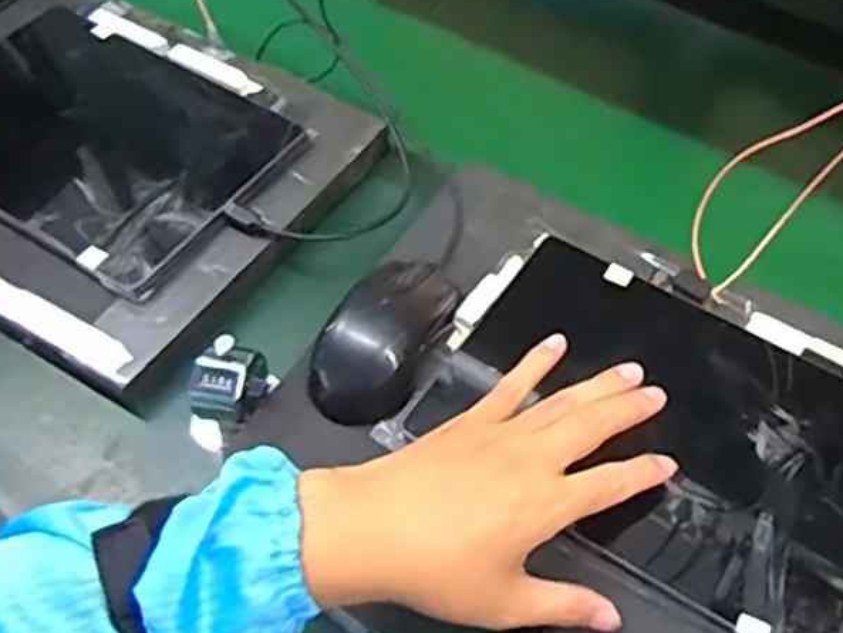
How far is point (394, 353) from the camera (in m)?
0.50
